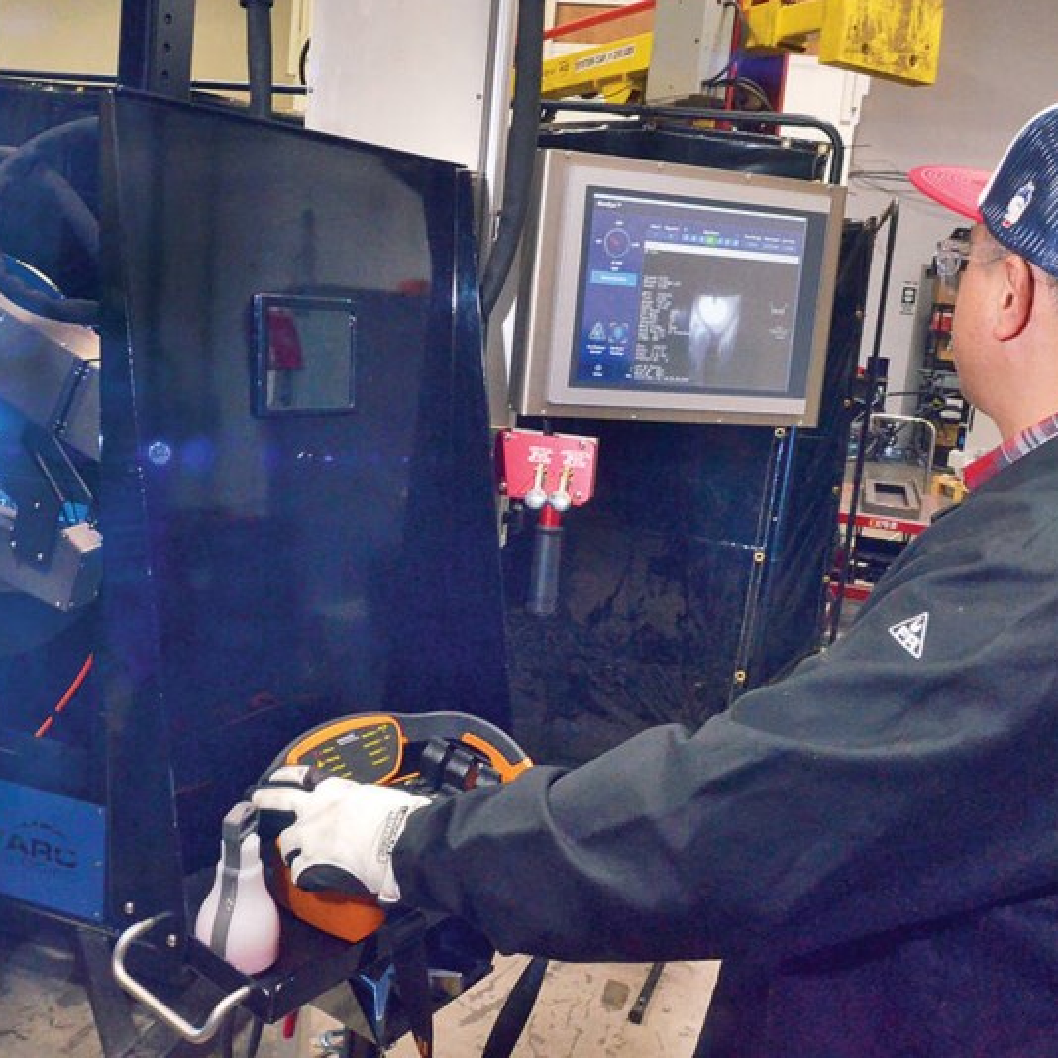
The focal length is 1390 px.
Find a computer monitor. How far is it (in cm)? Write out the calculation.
Pixel: (674, 292)
Edges: (520, 300), (833, 292)
Size in the image = √((833 - 520)² + (300 - 292)²) = 313 px
Real size ≈ 47.3 cm
Depth = focal length × real size / size in the image = 1390 × 47.3 / 313 = 210.1 cm
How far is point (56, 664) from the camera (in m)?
1.860
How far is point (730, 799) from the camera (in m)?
1.053
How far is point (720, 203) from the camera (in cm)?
209.5
